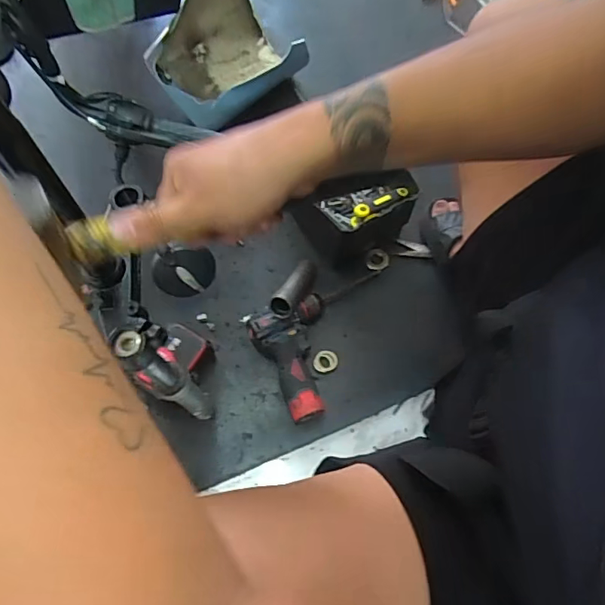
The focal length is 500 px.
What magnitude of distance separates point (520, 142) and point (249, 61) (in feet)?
3.075

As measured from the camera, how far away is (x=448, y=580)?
1.030 feet

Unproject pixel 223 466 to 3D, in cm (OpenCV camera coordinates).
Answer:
(-12.3, 25.3, 77.2)

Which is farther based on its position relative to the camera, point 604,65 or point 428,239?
point 428,239

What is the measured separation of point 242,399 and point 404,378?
27.6 centimetres

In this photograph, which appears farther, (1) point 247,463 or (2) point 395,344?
(2) point 395,344

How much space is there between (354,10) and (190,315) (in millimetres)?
958

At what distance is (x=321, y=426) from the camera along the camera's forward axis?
819 mm

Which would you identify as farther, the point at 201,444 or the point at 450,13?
the point at 450,13

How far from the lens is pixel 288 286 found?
32.08 inches

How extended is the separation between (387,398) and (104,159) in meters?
0.781

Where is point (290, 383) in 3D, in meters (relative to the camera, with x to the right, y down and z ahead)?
(-0.020, 0.128, 0.787)

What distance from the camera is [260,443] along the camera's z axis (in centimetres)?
80.0

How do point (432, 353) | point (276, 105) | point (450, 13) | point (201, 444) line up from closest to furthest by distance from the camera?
1. point (201, 444)
2. point (432, 353)
3. point (276, 105)
4. point (450, 13)

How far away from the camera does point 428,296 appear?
90.4 centimetres

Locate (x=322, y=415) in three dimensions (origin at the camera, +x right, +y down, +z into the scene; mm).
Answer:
(31, 186, 825)

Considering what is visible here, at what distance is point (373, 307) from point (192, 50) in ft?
2.273

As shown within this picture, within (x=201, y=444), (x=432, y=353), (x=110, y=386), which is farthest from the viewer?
(x=432, y=353)

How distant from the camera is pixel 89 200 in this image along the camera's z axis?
1.094 metres

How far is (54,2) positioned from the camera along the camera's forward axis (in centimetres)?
81.0

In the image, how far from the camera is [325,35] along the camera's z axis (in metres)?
1.264

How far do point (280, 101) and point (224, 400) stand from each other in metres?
0.663

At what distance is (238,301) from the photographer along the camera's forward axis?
92.5 centimetres
